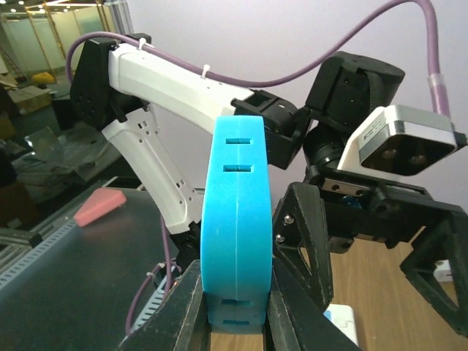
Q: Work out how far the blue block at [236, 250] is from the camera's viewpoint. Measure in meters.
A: Approximately 0.07 m
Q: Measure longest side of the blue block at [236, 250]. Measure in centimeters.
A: Approximately 7 cm
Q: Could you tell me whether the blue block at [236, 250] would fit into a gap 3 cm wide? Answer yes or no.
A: Yes
